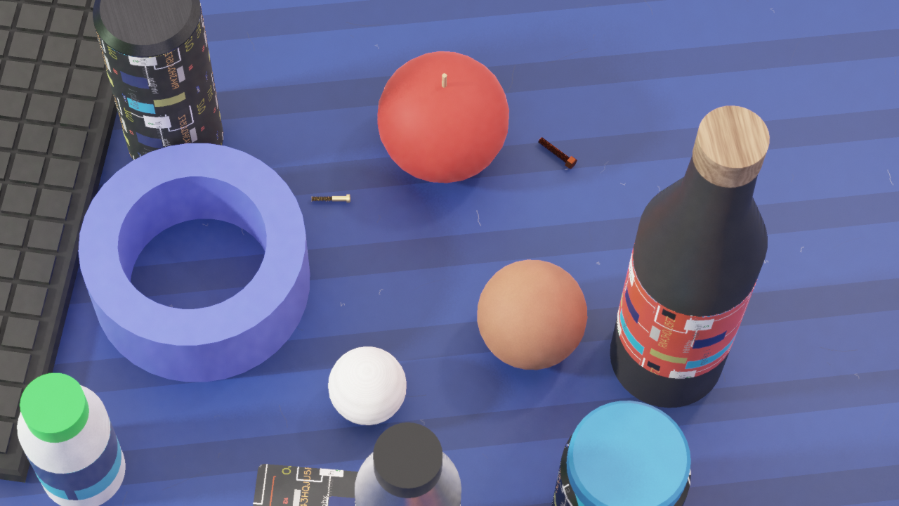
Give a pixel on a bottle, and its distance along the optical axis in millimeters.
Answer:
[69, 441], 889 millimeters

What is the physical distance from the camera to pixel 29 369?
3.190 feet

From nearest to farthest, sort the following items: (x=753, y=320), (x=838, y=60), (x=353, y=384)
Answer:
(x=353, y=384) < (x=753, y=320) < (x=838, y=60)

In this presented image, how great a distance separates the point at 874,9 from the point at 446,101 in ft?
0.908

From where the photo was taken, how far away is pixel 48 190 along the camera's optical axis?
3.330ft

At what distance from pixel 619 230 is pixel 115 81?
0.281 meters

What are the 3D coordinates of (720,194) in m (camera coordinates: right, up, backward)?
(0.115, 0.025, -0.806)

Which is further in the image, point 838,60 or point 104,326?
point 838,60

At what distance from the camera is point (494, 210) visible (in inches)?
40.70

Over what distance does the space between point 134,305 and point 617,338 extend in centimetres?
24.5

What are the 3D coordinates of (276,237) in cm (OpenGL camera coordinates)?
(-8.9, 0.8, -97.0)

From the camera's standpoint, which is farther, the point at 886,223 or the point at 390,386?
the point at 886,223

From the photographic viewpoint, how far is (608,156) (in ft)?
3.445

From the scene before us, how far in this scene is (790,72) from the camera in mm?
1076

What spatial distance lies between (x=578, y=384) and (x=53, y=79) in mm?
335

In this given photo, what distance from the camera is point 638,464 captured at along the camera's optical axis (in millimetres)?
864

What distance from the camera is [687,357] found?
36.39 inches

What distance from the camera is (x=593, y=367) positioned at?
99.4cm
